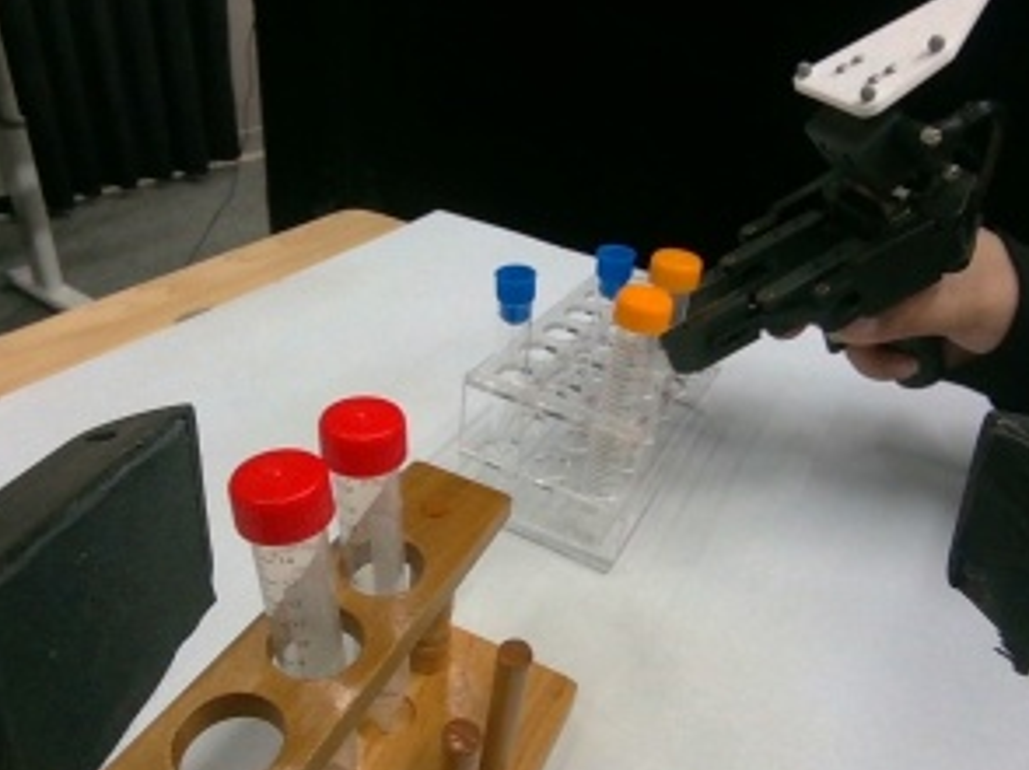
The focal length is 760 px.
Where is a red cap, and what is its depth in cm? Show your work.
Position in the image: (281, 481)
Endpoints: (232, 509), (330, 485)
Apparent size = sqrt((330 - 232)^2 + (509 - 485)^2) = 101 px
Actual size: about 2.0 cm
Distance = focal length * actual size / apparent size = 760 * 2.0 / 101 = 15.0 cm
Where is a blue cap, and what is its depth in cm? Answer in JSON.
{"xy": [516, 274], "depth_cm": 29.9}
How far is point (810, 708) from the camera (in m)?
0.282
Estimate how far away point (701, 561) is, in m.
0.342
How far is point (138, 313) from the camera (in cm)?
52.1
